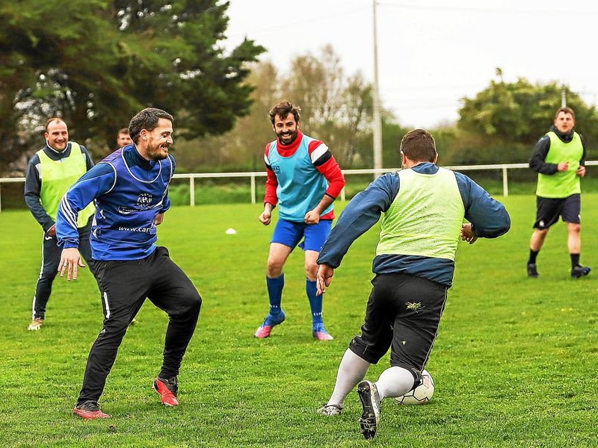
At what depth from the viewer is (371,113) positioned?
5394 cm

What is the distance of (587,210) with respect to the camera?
24073 millimetres

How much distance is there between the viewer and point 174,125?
4080cm

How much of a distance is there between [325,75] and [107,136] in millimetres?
21284

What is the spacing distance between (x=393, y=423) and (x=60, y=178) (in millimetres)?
4921

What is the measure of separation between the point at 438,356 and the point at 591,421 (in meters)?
2.21

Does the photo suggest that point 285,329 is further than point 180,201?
No

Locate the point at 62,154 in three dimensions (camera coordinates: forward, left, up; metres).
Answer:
(8.99, 2.22, 0.65)

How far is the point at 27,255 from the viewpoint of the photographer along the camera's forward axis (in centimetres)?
1643

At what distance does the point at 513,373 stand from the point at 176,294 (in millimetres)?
2357

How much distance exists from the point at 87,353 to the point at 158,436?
9.59 ft

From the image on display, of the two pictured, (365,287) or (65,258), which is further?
(365,287)

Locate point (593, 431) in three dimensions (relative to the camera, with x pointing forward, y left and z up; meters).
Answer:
(4.83, -1.48, -1.05)

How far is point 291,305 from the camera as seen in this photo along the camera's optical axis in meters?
10.4

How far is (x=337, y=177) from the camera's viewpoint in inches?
315

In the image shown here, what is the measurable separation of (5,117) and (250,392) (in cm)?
3276

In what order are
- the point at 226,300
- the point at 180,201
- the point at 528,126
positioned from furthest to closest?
the point at 528,126
the point at 180,201
the point at 226,300

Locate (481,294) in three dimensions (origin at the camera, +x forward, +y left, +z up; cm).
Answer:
(1071, -204, -79)

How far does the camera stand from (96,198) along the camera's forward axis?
5.59 metres

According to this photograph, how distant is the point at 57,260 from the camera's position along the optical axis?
911cm

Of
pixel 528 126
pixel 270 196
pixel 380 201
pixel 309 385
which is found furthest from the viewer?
pixel 528 126

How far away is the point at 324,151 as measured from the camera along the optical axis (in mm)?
8041
